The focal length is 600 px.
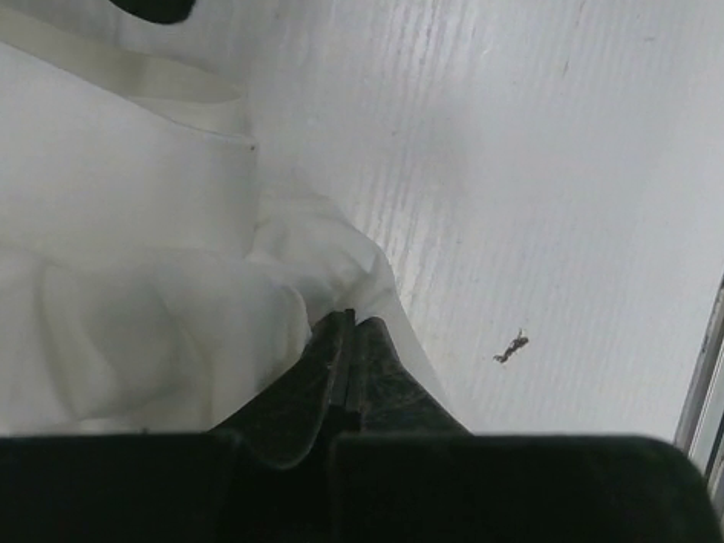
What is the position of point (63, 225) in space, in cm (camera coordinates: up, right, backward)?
(1.1, -7.4, -15.0)

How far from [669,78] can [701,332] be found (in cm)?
8.6

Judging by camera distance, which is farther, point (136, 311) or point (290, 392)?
point (136, 311)

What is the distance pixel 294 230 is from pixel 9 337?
0.240 feet

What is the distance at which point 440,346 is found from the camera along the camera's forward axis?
180 mm

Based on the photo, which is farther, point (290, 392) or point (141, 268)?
point (141, 268)

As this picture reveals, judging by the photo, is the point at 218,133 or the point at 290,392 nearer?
the point at 290,392

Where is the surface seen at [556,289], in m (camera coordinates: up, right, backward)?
(-0.006, 0.061, -0.184)

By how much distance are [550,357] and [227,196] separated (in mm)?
111

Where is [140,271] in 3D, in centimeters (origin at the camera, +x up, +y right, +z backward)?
(0.0, -5.6, -15.4)

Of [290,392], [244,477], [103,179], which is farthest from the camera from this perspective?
[103,179]

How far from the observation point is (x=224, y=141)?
150 millimetres

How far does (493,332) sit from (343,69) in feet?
0.29

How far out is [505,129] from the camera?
0.17 metres

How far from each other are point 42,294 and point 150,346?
0.094ft

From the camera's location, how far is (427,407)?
0.286 ft

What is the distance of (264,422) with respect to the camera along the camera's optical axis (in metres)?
0.08

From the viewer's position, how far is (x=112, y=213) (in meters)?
0.15

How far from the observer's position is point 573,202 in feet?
0.59

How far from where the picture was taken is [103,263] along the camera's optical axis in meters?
0.15

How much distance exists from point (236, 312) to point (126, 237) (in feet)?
0.11

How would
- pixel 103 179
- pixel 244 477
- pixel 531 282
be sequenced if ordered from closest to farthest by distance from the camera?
pixel 244 477, pixel 103 179, pixel 531 282

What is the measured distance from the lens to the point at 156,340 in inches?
6.11
